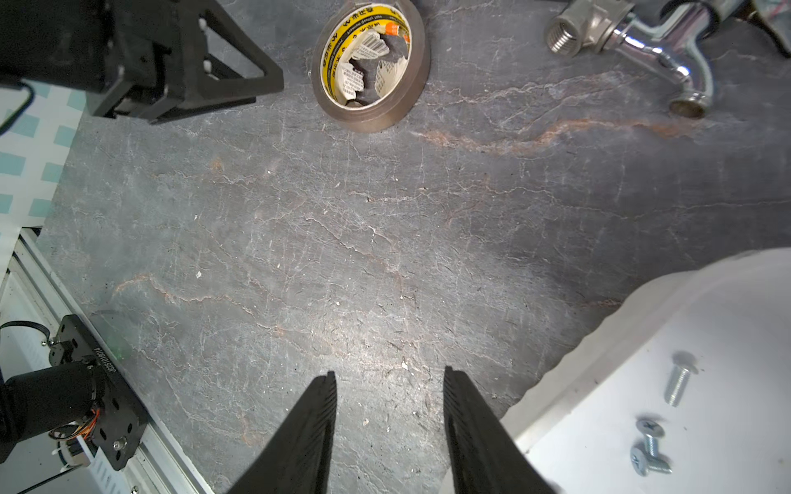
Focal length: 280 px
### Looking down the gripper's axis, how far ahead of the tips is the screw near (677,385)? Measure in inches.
1.6 in.

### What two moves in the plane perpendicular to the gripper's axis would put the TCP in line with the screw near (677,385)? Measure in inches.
Right 6.2 in / down 1.9 in.

